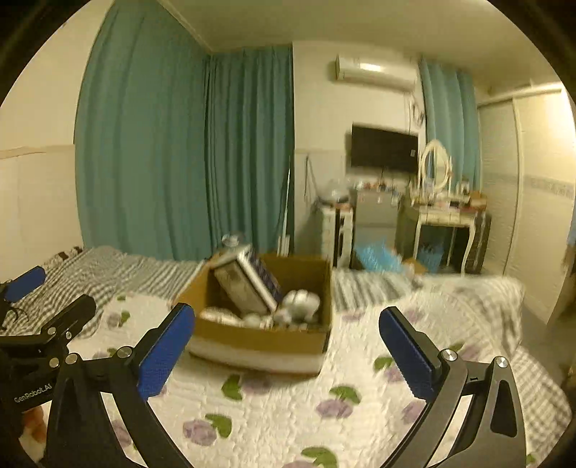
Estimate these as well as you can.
[request] Need the farther of the cardboard box at pixel (259, 338) and the spot at pixel (285, 112) from the camera.
[reply] It's the spot at pixel (285, 112).
[request] What depth does the camera see the spot at pixel (222, 414) at?
[reply] The camera is 21.7 centimetres from the spot at pixel (222, 414).
[request] Let me know the depth of the spot at pixel (233, 400).
[reply] It's 24.1 centimetres away.
